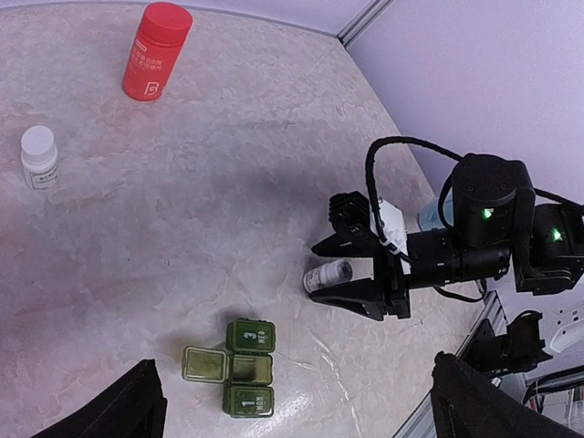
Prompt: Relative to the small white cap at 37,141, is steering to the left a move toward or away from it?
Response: toward

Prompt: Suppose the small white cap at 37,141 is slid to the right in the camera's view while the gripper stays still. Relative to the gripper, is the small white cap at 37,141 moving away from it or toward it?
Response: toward it

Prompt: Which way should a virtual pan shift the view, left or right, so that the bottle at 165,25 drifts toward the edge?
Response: right

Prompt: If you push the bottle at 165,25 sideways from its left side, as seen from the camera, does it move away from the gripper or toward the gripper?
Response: toward the gripper

